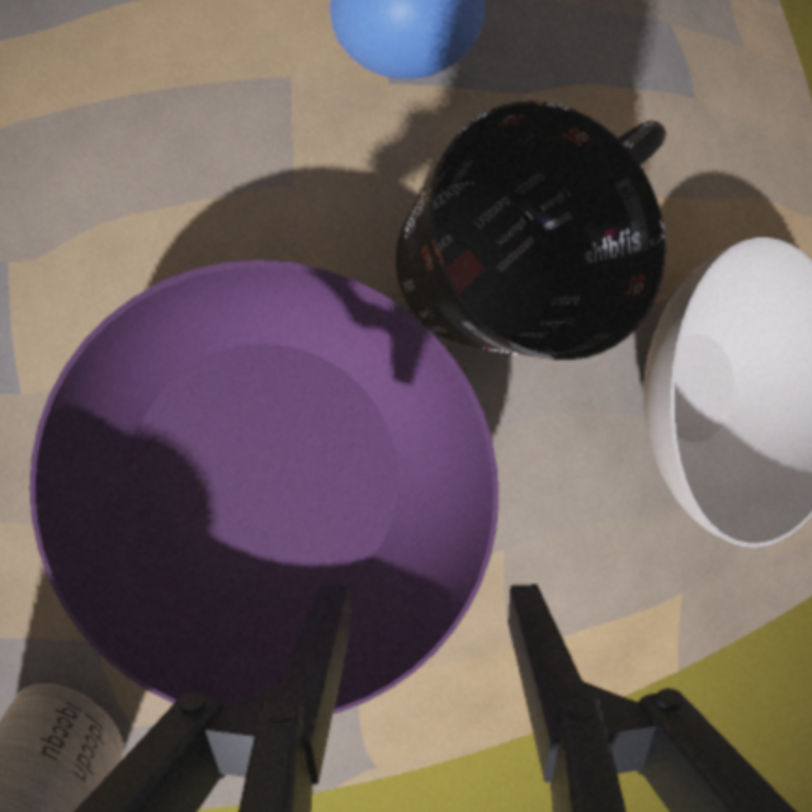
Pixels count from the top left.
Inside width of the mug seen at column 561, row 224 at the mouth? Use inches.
approx. 3 inches
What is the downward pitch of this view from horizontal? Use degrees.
approx. 76 deg
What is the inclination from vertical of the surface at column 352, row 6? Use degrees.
approx. 26 deg
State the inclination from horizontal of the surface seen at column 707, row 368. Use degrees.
approx. 0 deg
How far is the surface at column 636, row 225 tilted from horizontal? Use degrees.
approx. 85 deg
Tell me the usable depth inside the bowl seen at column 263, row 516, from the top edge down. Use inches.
approx. 2 inches
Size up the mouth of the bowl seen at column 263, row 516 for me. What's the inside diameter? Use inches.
approx. 5 inches
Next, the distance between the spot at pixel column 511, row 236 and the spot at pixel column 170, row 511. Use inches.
approx. 6 inches
